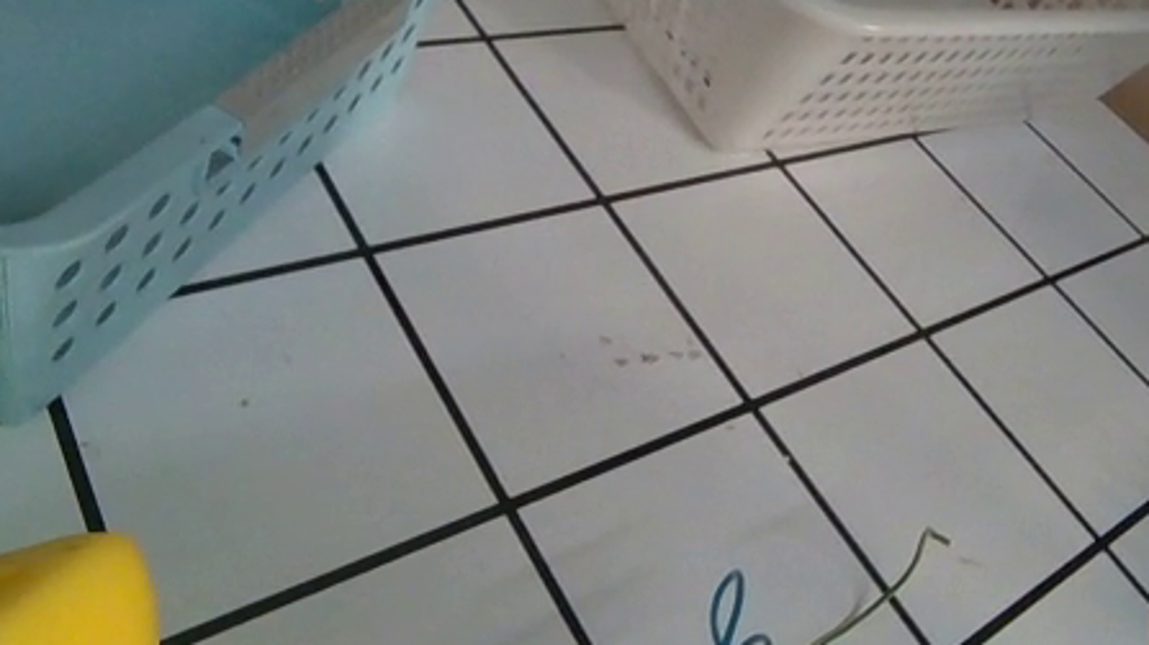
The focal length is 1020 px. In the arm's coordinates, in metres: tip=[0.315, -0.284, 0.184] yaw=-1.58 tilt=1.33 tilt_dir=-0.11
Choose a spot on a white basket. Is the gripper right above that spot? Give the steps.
White basket: at (849, 8)
Where the gripper would land: below the image
Error right in the image ~ 0.100 m
Error up in the image ~ 0.265 m
Image right, in the arm's axes = (cos(yaw), sin(yaw)) = (cos(-1.58), sin(-1.58)) = (-0.009, -1.000)
Image up, in the arm's axes = (-sin(yaw), cos(yaw)) = (1.000, -0.009)
Move = error right * image right + error up * image up = 0.100 * (-0.009, -1.000) + 0.265 * (1.000, -0.009) = (0.264, -0.102) m
New position = tip + move = (0.315, -0.284) + (0.264, -0.102) = (0.579, -0.386) m
Length of the move = sqrt(0.264**2 + (-0.102)**2) = 0.283 m
Lined up (within 0.02 m)? 0.283 >= 0.02, so no
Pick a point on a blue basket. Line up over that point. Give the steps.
Blue basket: at (52, 86)
Where the gripper would land: below the image
Error right in the image ~ -0.145 m
Error up in the image ~ 0.229 m
Image right, in the arm's axes = (cos(yaw), sin(yaw)) = (cos(-1.58), sin(-1.58)) = (-0.009, -1.000)
Image up, in the arm's axes = (-sin(yaw), cos(yaw)) = (1.000, -0.009)
Move = error right * image right + error up * image up = -0.145 * (-0.009, -1.000) + 0.229 * (1.000, -0.009) = (0.230, 0.143) m
New position = tip + move = (0.315, -0.284) + (0.230, 0.143) = (0.545, -0.141) m
Length of the move = sqrt(0.230**2 + 0.143**2) = 0.271 m
Already lined up (within 0.02 m)? 0.271 >= 0.02, so no
